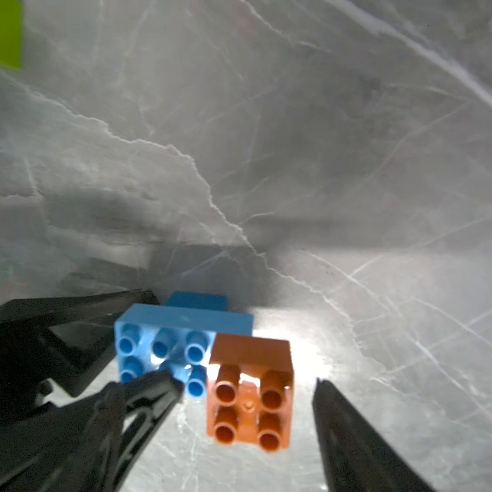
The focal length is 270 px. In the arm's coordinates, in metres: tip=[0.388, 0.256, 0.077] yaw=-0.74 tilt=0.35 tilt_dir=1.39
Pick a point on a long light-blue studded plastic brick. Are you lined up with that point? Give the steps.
Long light-blue studded plastic brick: pixel (179, 323)
Where the gripper would land: (216, 383)
Error right in the image ≈ -0.020 m
Error up in the image ≈ 0.010 m
Image right, in the arm's axes = (cos(yaw), sin(yaw)) = (cos(-0.74), sin(-0.74)) = (0.738, -0.674)
Image up, in the arm's axes = (-sin(yaw), cos(yaw)) = (0.674, 0.738)
Move = error right · image right + error up · image up = -0.020 · (0.738, -0.674) + 0.010 · (0.674, 0.738) = (-0.008, 0.021) m
Goal = tip + move = (0.388, 0.256) + (-0.008, 0.021) = (0.380, 0.277) m
Distance to move = √((-0.008)² + 0.021²) = 0.022 m
Lined up (within 0.02 m)? 0.022 ≥ 0.02, so no
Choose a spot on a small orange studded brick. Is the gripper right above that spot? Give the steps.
Small orange studded brick: pixel (249, 392)
Where the gripper would land: (216, 383)
Error right in the image ≈ 0.013 m
Error up in the image ≈ -0.003 m
Image right, in the arm's axes = (cos(yaw), sin(yaw)) = (cos(-0.74), sin(-0.74)) = (0.738, -0.674)
Image up, in the arm's axes = (-sin(yaw), cos(yaw)) = (0.674, 0.738)
Move = error right · image right + error up · image up = 0.013 · (0.738, -0.674) + (-0.003) · (0.674, 0.738) = (0.008, -0.011) m
Goal = tip + move = (0.388, 0.256) + (0.008, -0.011) = (0.396, 0.245) m
Distance to move = √(0.008² + (-0.011)²) = 0.014 m
Lined up (within 0.02 m)? 0.014 < 0.02, so yes
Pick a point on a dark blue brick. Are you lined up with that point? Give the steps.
Dark blue brick: pixel (197, 300)
Where the gripper would land: (216, 383)
Error right in the image ≈ -0.020 m
Error up in the image ≈ 0.009 m
Image right, in the arm's axes = (cos(yaw), sin(yaw)) = (cos(-0.74), sin(-0.74)) = (0.738, -0.674)
Image up, in the arm's axes = (-sin(yaw), cos(yaw)) = (0.674, 0.738)
Move = error right · image right + error up · image up = -0.020 · (0.738, -0.674) + 0.009 · (0.674, 0.738) = (-0.009, 0.020) m
Goal = tip + move = (0.388, 0.256) + (-0.009, 0.020) = (0.379, 0.276) m
Distance to move = √((-0.009)² + 0.020²) = 0.022 m
Lined up (within 0.02 m)? 0.022 ≥ 0.02, so no
